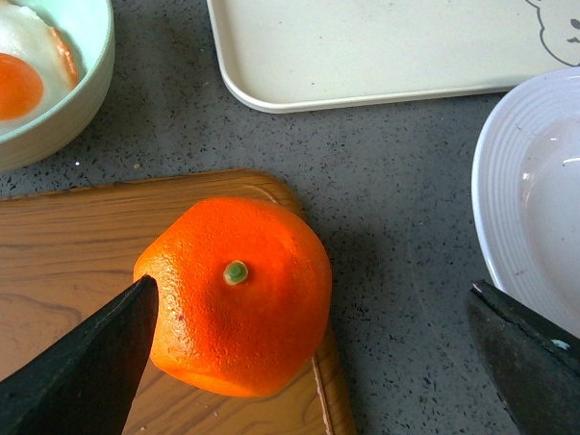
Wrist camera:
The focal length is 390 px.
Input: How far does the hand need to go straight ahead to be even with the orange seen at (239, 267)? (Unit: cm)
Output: 2.0cm
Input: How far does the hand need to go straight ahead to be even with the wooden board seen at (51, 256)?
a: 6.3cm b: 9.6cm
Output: a: 6.3cm
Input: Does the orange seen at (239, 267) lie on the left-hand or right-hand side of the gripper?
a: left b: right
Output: a: left
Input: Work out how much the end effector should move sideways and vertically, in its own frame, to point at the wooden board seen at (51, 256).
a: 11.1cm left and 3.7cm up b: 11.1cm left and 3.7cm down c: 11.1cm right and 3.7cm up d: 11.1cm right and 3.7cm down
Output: b: 11.1cm left and 3.7cm down
